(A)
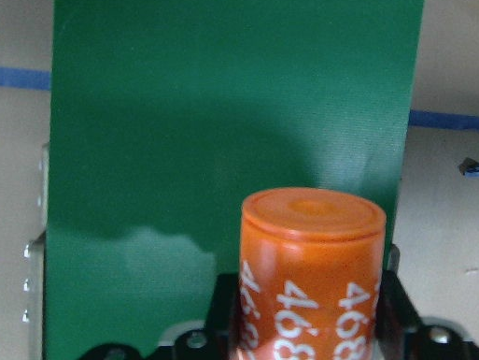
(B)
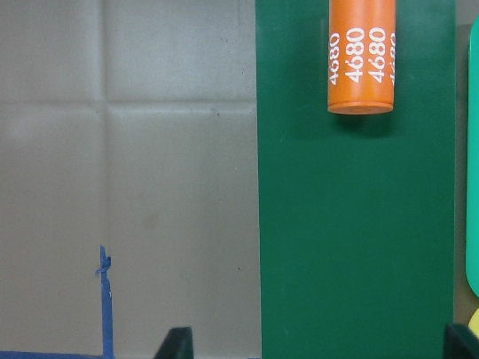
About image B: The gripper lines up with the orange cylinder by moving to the right.
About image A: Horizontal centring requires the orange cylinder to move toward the left.
